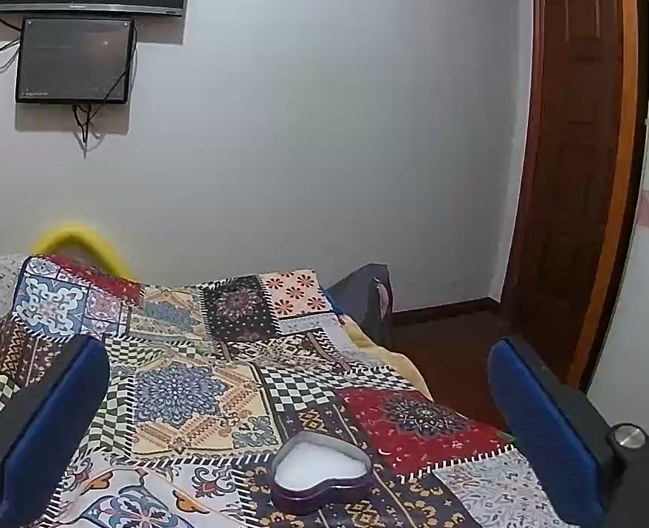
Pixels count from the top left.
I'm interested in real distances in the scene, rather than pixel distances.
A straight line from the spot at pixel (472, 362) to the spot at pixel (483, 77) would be 1.3 meters long.
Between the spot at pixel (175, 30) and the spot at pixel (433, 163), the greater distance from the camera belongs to the spot at pixel (433, 163).
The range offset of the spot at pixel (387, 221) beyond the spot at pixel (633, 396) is 0.9 meters.
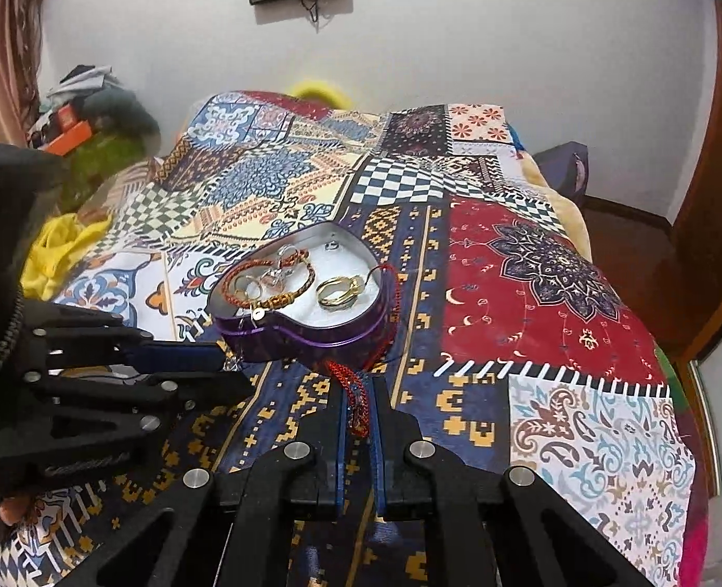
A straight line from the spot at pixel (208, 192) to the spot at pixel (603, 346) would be 0.4 meters long.
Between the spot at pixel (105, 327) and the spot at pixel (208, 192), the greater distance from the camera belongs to the spot at pixel (208, 192).
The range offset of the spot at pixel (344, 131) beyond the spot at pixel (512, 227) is 0.4 meters.
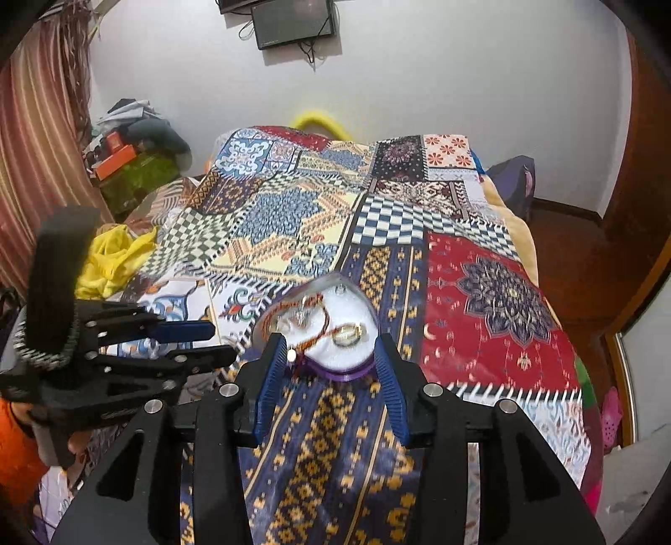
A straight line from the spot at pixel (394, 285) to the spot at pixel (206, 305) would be 0.2 meters long.
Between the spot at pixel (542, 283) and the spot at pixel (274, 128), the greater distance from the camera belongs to the spot at pixel (542, 283).
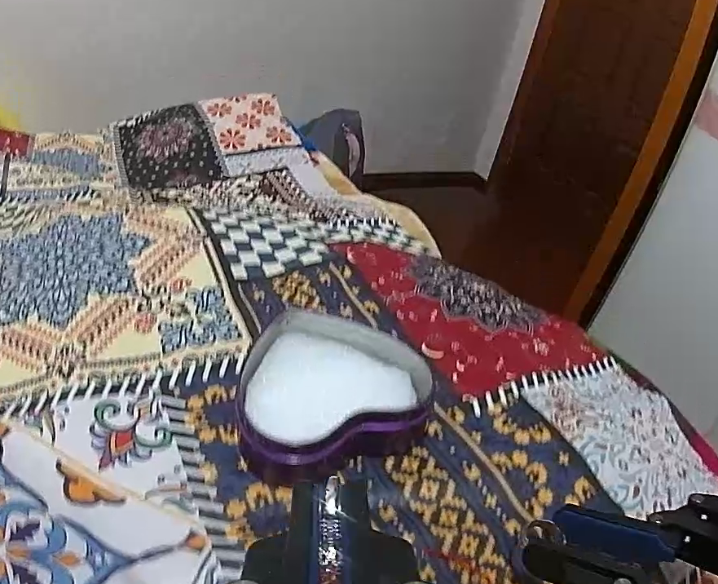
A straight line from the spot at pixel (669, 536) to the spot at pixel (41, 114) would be 1.5 meters long.
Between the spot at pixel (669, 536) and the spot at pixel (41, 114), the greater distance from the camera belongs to the spot at pixel (41, 114).
